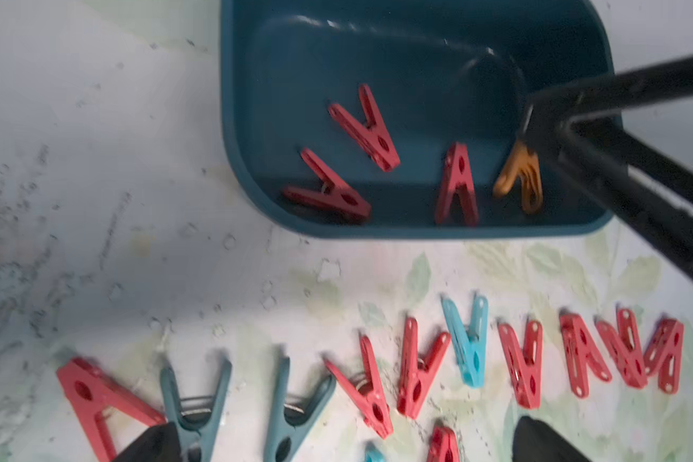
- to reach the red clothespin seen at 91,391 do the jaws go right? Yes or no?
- no
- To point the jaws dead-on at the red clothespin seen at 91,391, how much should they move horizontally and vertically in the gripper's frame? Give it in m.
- The sideways and vertical offset from the gripper's axis to the red clothespin seen at 91,391 is 0.124 m to the left and 0.059 m down.
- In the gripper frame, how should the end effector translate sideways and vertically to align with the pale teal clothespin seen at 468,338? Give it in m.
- The gripper should go 0.085 m to the right and 0.091 m down.
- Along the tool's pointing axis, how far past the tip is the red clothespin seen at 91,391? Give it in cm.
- 5.9 cm from the fingertips.
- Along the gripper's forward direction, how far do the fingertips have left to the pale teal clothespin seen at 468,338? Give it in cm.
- Around 12.5 cm to go.
